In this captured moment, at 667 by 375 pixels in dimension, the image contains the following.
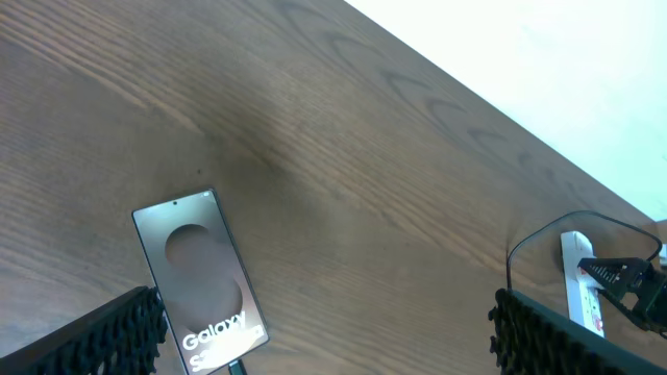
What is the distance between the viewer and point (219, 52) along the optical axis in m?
0.413

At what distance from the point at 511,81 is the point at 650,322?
0.432m

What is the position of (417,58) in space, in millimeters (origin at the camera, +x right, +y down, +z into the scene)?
(145, -231, 602)

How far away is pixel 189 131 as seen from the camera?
0.363 metres

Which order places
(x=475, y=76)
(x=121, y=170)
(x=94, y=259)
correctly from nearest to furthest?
(x=94, y=259) → (x=121, y=170) → (x=475, y=76)

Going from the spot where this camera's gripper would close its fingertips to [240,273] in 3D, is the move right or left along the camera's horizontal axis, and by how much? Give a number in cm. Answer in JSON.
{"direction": "left", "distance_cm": 9.3}

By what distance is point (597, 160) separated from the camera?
745mm

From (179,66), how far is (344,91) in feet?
0.719

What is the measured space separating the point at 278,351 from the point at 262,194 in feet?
0.540

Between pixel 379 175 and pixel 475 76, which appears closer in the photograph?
pixel 379 175

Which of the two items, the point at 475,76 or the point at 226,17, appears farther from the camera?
the point at 475,76

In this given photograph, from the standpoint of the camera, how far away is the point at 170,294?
0.980ft

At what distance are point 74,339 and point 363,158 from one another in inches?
16.51

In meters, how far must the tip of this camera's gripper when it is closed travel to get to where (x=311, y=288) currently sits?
0.289

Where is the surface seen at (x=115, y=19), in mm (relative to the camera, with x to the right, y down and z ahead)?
(-240, -184, 364)

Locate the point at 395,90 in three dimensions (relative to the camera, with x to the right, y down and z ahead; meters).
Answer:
(0.096, -0.159, 0.547)

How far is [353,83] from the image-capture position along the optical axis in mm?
505

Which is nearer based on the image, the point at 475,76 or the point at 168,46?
the point at 168,46

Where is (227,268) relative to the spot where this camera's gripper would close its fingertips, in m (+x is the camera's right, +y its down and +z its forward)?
(-0.104, 0.044, 0.234)

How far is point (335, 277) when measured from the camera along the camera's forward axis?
1.283ft

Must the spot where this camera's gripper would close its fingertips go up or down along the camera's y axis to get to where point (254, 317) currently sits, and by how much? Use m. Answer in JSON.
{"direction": "down", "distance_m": 0.091}

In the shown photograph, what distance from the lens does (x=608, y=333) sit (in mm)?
622

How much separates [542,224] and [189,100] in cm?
63.0

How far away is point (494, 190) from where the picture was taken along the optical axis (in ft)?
1.939

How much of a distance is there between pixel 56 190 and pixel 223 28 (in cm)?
26.5

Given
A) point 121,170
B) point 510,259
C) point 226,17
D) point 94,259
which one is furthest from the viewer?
point 510,259

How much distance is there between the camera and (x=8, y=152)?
282 millimetres
